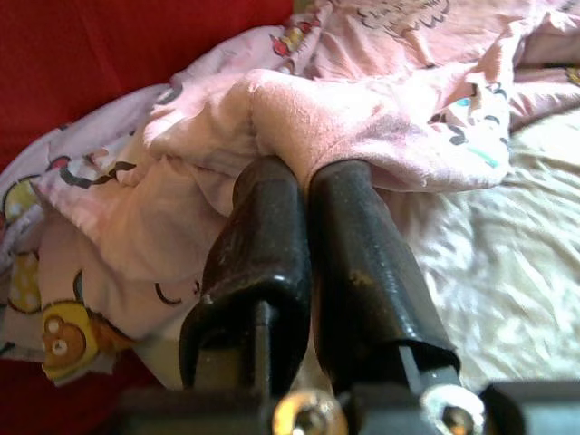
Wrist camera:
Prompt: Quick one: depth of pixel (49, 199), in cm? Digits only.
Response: 34.8

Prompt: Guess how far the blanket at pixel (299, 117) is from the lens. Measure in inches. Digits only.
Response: 3.3

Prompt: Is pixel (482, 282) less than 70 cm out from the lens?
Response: yes

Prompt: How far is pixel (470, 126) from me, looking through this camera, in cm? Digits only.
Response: 34.8

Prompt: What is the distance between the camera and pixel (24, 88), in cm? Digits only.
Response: 37.9

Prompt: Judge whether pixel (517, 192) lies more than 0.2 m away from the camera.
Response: yes

